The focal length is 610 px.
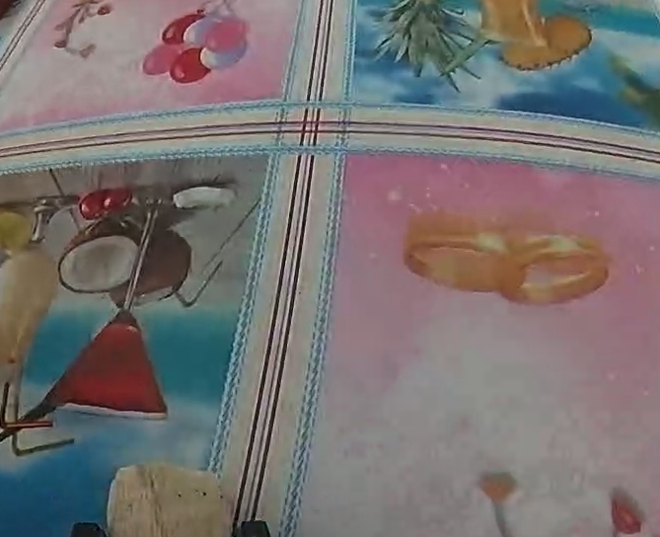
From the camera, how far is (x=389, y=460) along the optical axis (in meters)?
0.13

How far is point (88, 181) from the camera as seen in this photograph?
18.2 centimetres

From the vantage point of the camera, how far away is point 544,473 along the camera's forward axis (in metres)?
0.12

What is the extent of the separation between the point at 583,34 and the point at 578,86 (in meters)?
0.03

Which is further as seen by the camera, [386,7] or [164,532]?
[386,7]

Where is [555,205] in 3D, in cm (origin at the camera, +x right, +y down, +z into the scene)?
(6.3, -1.9, 16.0)

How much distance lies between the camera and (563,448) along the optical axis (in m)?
0.12

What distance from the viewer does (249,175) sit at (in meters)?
0.17

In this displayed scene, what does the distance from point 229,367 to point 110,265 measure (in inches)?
1.96

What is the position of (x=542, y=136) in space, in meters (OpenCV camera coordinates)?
(0.065, -0.041, 0.173)

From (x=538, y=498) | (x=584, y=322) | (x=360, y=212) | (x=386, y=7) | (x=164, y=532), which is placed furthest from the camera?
(x=386, y=7)

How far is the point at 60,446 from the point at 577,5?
0.776 feet

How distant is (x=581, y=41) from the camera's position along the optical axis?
0.648ft

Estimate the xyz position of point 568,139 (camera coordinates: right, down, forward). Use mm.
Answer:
(73, -40, 172)

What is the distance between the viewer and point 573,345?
0.453 ft

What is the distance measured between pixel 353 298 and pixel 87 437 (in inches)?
2.93

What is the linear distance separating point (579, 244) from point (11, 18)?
27.3 centimetres

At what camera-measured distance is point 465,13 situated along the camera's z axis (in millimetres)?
209

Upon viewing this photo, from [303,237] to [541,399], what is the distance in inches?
2.85

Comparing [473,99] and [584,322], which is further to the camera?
[473,99]

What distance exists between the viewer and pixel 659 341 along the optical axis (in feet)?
0.45

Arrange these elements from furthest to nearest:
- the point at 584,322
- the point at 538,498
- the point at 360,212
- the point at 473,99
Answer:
the point at 473,99, the point at 360,212, the point at 584,322, the point at 538,498
